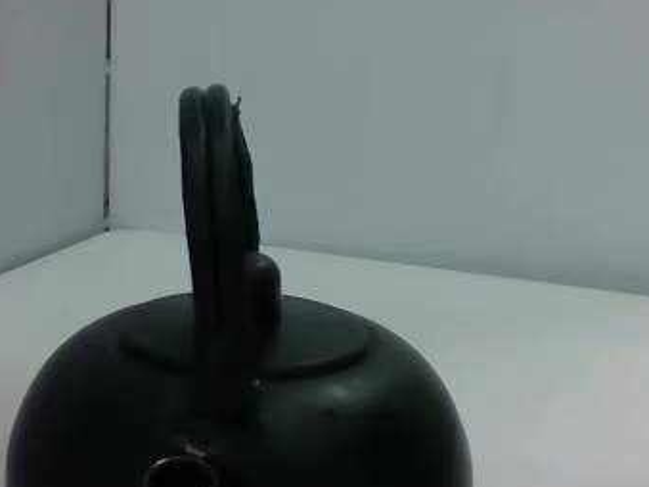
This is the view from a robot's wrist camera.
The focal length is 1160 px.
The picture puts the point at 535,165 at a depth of 745mm.
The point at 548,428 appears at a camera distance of 511mm.
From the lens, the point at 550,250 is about 755mm away.
